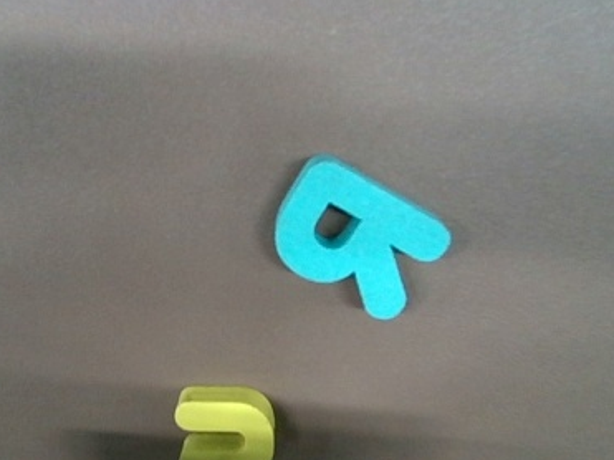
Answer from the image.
measured depth of the yellow letter at (227, 431): 154 millimeters.
the spot at pixel (325, 179) to the yellow letter at (227, 431) dist: 67 millimeters.
Euclidean the spot at pixel (282, 411)–the spot at pixel (446, 7): 100 millimeters.
the spot at pixel (325, 179) z distance from camera: 135 millimeters.
depth of the spot at pixel (153, 139): 138 millimeters.
